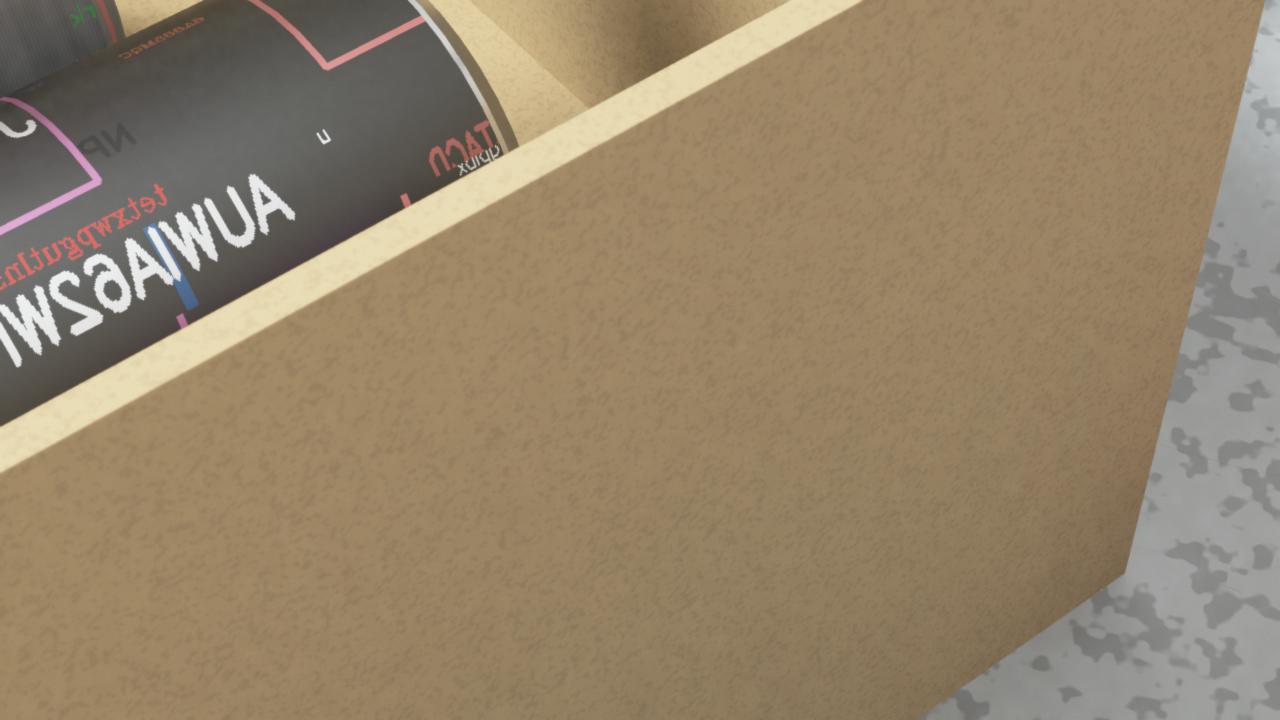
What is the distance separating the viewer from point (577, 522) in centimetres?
32.7

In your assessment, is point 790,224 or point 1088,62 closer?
point 790,224

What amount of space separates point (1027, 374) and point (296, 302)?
0.147 m

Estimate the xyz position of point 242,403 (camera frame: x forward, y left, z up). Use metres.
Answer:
(0.269, 0.040, -0.004)

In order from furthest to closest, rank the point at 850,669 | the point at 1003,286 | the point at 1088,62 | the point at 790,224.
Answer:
the point at 850,669 > the point at 1003,286 > the point at 1088,62 > the point at 790,224

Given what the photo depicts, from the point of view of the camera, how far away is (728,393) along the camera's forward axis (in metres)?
0.331

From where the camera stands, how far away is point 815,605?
0.385 m

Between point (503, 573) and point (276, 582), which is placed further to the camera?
point (503, 573)

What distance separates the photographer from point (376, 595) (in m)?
0.308

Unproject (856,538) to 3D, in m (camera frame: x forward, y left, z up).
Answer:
(0.380, -0.031, -0.025)

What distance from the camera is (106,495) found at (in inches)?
10.41

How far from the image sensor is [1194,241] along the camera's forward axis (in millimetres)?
391

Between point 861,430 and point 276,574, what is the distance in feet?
0.321

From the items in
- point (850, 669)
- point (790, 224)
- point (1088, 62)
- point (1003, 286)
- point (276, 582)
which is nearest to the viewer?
point (276, 582)

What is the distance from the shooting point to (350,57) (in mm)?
427

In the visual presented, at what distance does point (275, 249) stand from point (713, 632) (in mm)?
97

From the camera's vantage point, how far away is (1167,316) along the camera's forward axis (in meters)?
0.401

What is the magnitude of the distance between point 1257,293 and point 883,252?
18.4cm

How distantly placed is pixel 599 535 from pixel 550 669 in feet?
0.077

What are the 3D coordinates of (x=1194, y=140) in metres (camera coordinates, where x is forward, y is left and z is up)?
(0.370, -0.076, 0.030)

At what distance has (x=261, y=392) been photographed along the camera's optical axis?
0.270m

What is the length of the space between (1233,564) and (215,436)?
23.7 cm

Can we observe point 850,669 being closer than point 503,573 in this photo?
No
